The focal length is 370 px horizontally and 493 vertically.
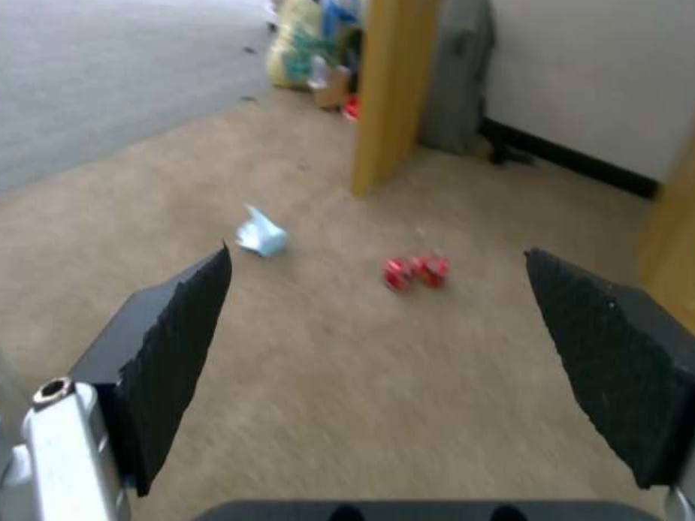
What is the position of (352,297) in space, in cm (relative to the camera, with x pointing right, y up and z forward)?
(0.8, -5.3, 69.3)

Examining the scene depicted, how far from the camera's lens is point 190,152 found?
0.999 metres

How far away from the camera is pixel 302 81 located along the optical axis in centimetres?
138.3

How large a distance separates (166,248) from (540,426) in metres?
0.710

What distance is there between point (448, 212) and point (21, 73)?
56.00 inches

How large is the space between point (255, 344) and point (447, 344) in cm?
32.9

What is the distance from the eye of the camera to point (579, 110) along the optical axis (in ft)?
3.782

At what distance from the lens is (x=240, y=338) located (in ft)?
1.964

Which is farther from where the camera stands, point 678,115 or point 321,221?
point 678,115

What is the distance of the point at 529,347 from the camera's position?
654mm

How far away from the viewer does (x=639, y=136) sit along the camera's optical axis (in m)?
1.095

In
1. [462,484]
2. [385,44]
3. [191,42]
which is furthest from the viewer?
[191,42]

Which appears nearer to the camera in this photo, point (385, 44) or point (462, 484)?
point (462, 484)

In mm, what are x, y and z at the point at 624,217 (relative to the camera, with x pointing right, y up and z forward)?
(800, 94, 1035)

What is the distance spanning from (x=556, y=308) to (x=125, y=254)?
2.538 feet

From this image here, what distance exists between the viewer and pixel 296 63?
135.6 centimetres

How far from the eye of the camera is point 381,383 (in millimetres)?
571

